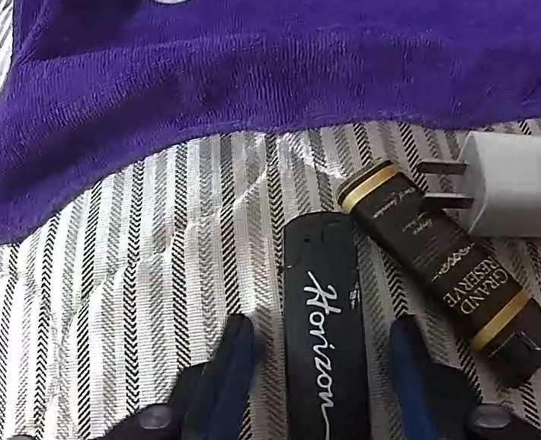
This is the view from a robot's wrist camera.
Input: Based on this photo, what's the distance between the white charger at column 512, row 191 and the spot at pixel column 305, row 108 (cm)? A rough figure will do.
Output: about 7 cm
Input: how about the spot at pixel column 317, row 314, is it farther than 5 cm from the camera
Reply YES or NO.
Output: YES
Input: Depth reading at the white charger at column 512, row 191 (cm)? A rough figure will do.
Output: about 11 cm
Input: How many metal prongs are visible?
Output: Two prongs
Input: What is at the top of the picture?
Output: It is a piece of soft, towel-like cloth.
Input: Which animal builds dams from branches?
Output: The beaver
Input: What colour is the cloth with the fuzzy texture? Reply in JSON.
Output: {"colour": "purple"}
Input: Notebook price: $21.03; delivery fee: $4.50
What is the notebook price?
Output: $21.03
